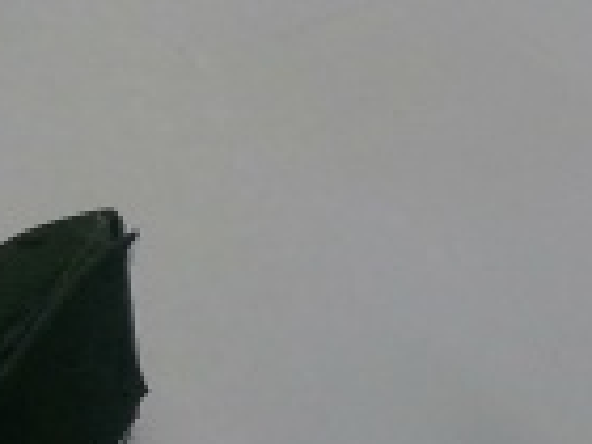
Question: Of the two, the spot at pixel [501, 196] and the spot at pixel [145, 230], which is closest to the camera?
Answer: The spot at pixel [145, 230] is closer to the camera.

Question: Of the two, the spot at pixel [437, 99] and the spot at pixel [14, 196], which is closest to the camera?
Answer: The spot at pixel [14, 196] is closer to the camera.

Question: Of the two, the spot at pixel [302, 348] and the spot at pixel [361, 213], which is closest to the camera?
Answer: The spot at pixel [302, 348] is closer to the camera.

Question: Checking: how far is the spot at pixel [484, 361] from my camera right now?
Answer: About 7.2 inches from the camera.

Question: If I drew a straight line from the spot at pixel [14, 196] to the spot at pixel [437, 99], how long would it be?
Answer: Approximately 4.7 inches.

